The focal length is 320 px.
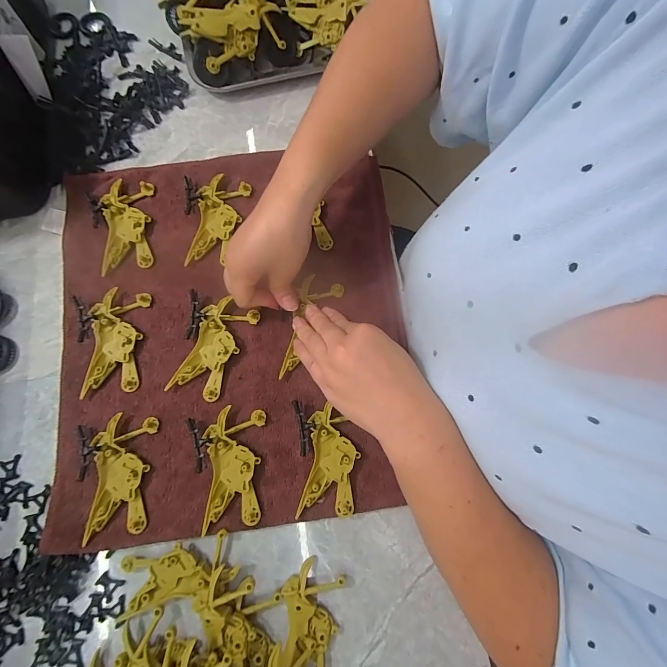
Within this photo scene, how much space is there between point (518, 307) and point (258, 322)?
23.0 centimetres

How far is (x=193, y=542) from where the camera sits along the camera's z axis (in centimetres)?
29.2

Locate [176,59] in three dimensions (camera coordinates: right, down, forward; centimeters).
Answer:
(-19.9, -34.6, 40.9)

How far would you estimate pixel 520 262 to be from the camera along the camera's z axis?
7.75 inches

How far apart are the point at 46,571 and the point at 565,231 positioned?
466mm

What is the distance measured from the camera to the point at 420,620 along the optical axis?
281 millimetres

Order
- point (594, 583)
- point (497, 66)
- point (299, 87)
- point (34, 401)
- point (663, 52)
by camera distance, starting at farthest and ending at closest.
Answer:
1. point (299, 87)
2. point (34, 401)
3. point (497, 66)
4. point (594, 583)
5. point (663, 52)

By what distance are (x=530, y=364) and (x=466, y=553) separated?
0.144 meters

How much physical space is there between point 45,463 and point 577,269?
1.485 feet

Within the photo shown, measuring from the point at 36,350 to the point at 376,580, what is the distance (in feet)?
1.304

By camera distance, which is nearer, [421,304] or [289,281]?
[421,304]

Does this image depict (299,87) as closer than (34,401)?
No

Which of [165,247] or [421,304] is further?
[165,247]

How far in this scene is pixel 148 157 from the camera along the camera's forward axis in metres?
0.381

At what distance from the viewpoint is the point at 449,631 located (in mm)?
279

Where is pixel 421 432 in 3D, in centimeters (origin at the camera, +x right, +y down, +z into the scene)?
(6.2, 7.0, 22.9)

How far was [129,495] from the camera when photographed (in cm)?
29.0

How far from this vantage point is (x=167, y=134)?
389 millimetres

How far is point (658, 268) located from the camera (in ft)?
0.475

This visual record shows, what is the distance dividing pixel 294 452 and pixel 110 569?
0.191 metres

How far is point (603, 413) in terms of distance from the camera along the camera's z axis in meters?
0.164

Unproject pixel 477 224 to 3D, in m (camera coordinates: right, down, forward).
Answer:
(0.100, -0.075, 0.225)

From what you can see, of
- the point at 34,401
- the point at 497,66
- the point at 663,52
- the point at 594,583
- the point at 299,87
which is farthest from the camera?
the point at 299,87
